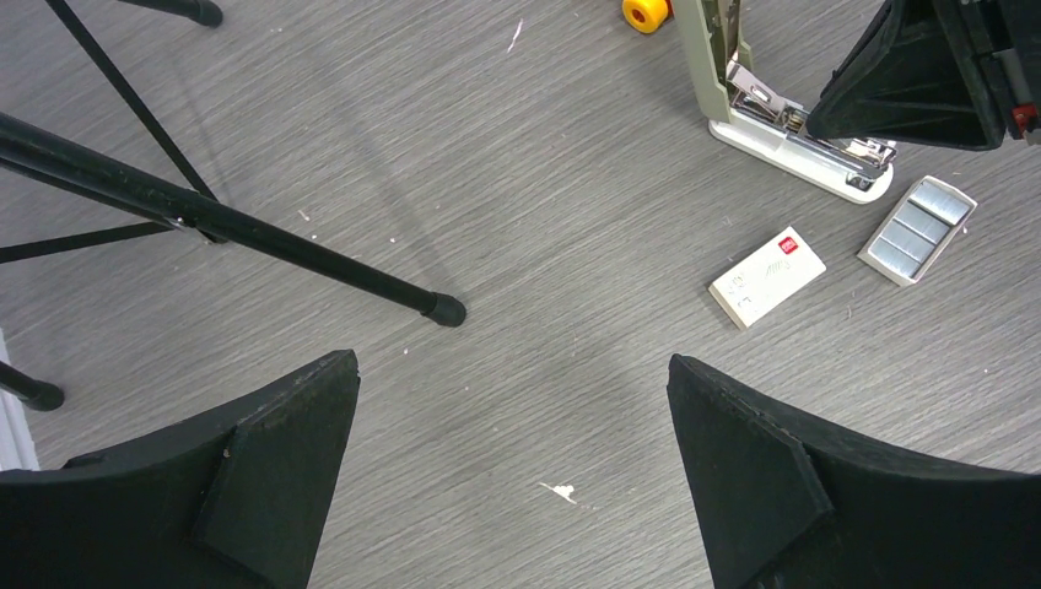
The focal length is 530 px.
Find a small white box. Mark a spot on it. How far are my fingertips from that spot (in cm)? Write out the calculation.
Where the fingertips would meet: at (508, 361), depth ≈ 14.9 cm
Small white box: at (782, 266), depth ≈ 29.1 cm
Forward = object depth − fingertip depth = 29.1 − 14.9 = 14.2 cm
Right of the fingertips ≈ 14.8 cm
Down from the fingertips ≈ -3.4 cm
Straight-line distance = √(forward² + right² + down²) = √(14.2² + 14.8² + (-3.4)²) = 20.8 cm
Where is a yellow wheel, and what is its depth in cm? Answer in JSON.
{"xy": [648, 23], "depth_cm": 32.9}
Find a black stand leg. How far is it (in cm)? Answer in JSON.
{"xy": [37, 393], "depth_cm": 34.4}
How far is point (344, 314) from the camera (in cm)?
34.4
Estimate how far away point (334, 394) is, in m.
0.129
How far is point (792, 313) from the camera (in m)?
0.302
